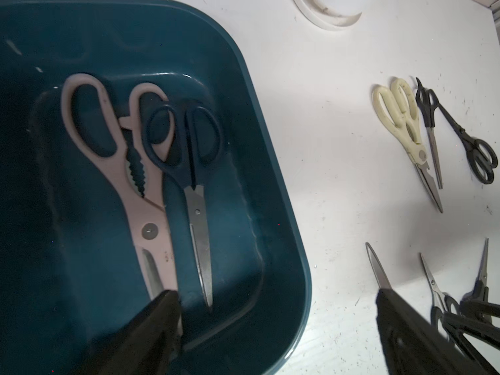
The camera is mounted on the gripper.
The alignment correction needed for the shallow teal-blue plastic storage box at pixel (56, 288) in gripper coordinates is 145 mm to the left and 41 mm down.
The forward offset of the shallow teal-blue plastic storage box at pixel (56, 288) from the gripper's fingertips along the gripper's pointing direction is 35 mm.
